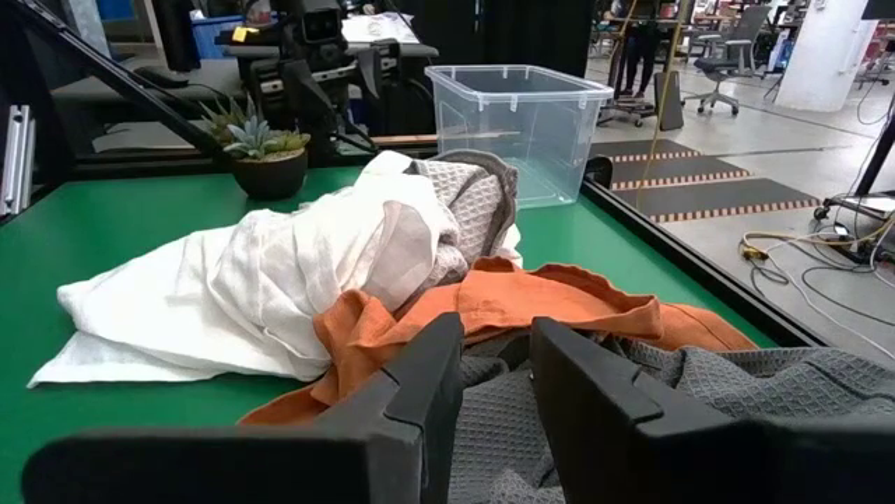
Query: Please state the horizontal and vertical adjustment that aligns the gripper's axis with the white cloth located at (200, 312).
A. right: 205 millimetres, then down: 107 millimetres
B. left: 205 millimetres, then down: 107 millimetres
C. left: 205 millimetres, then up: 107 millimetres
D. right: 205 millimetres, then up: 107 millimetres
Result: B.
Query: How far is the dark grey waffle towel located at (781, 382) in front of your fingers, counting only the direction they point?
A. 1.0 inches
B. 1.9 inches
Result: B.
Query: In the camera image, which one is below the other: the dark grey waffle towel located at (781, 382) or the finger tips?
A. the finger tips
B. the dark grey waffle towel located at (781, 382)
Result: B.
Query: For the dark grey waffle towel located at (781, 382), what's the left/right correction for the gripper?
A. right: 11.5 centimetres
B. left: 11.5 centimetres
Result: A.
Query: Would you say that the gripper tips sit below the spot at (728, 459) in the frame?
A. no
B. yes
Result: A.
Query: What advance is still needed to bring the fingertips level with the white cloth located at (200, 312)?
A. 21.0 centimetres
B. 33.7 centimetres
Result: A.
